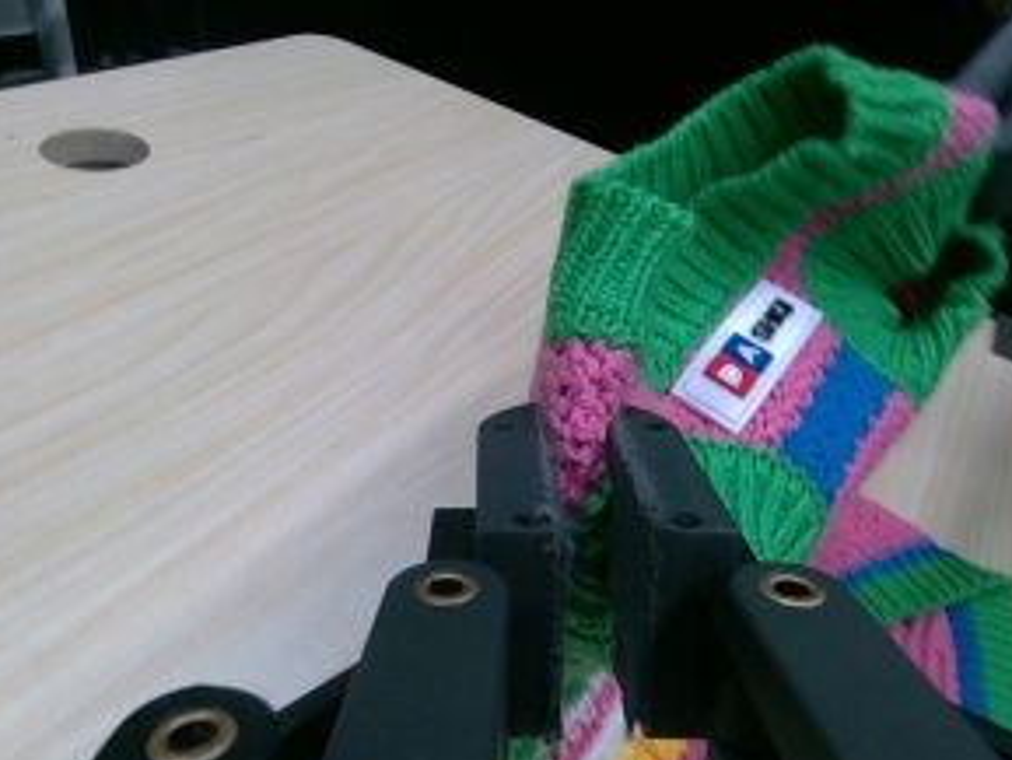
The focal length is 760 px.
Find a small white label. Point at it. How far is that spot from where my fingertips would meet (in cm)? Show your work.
Where the fingertips would meet: pixel (569, 471), depth ≈ 11.4 cm
Small white label: pixel (747, 355), depth ≈ 12.7 cm
Forward = object depth - fingertip depth = 12.7 - 11.4 = 1.3 cm
Right of the fingertips ≈ 3.1 cm
Down from the fingertips ≈ -1.8 cm
Total distance = √(forward² + right² + down²) = √(1.3² + 3.1² + (-1.8)²) = 3.8 cm
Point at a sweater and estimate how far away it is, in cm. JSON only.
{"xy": [793, 351], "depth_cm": 13.1}
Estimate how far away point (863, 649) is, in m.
0.061
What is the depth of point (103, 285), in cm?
30.2
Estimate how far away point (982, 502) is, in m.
0.302
